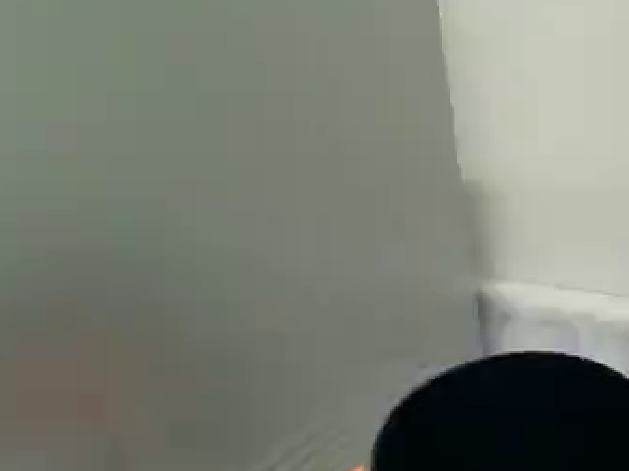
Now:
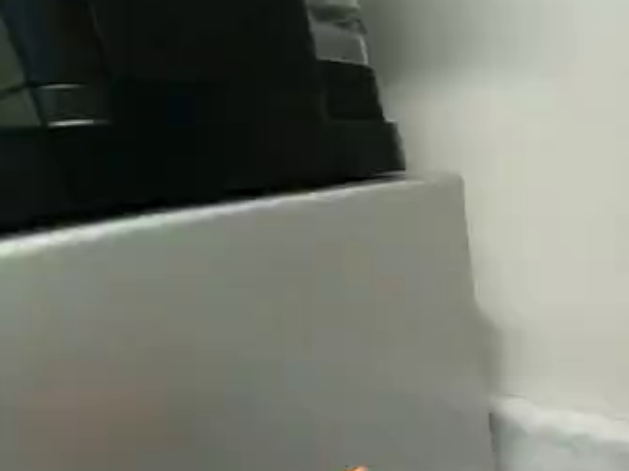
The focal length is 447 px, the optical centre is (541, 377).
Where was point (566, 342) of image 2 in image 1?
[565, 205]
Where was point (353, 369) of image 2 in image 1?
[294, 179]
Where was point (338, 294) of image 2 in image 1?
[265, 64]
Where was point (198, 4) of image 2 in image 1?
out of view
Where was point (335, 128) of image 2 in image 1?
out of view
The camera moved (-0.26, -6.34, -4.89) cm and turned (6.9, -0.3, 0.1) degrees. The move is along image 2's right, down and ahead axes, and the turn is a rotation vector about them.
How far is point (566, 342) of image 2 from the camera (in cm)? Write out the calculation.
Match in image 1: (565, 205)
Lens distortion: small
With the camera's turn undone = (565, 205) rotated by (-6.9, 0.3, -0.1) degrees = (566, 264)
Parallax in y = 264 - 342 = -78 px
Pixels from centre = 264 - 377 = -113 px
Depth = (focal length · move down - pixels from centre · move ahead) / parallax = (447 · (-6.34) - (-113) · (-4.89)) / (-78) = (-2833.98 - 552.57) / (-78) = -3386.55 / (-78) = 43.4 cm
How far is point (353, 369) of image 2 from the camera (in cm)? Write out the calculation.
Match in image 1: (294, 179)
Lens distortion: small
With the camera's turn undone = (294, 179) rotated by (-6.9, 0.3, -0.1) degrees = (307, 241)
Parallax in y = 241 - 369 = -128 px
Pixels from centre = 241 - 377 = -136 px
Depth = (focal length · move down - pixels from centre · move ahead) / parallax = (447 · (-6.34) - (-136) · (-4.89)) / (-128) = (-2833.98 - 665.04) / (-128) = -3499.02 / (-128) = 27.3 cm
